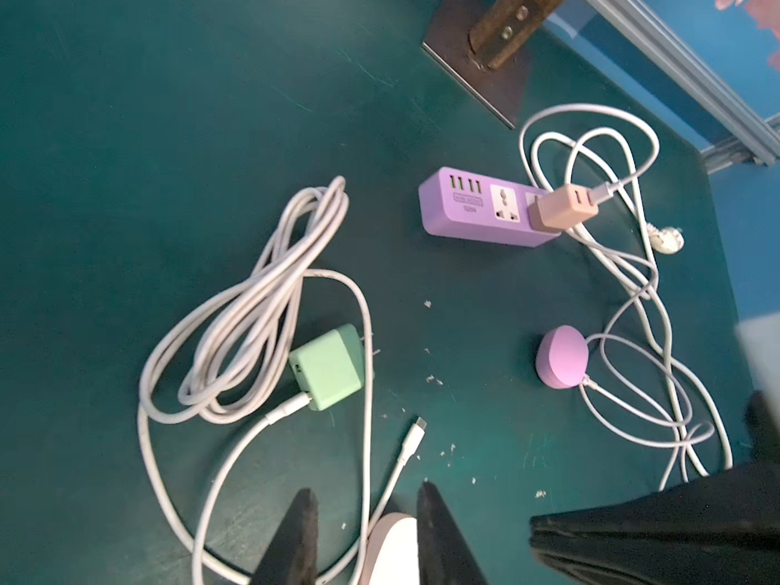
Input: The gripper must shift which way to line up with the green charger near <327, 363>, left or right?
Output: left
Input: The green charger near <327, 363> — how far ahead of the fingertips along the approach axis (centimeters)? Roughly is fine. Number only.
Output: 13
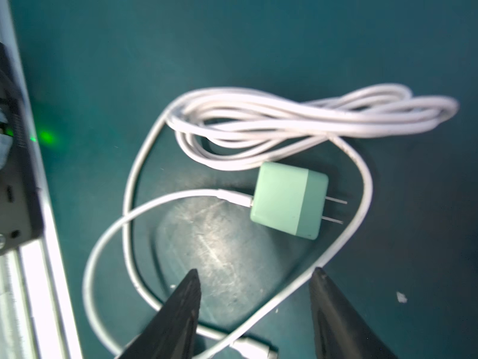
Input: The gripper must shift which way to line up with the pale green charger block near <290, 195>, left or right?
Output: right
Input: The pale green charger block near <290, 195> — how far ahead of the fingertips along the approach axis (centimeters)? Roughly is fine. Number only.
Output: 5
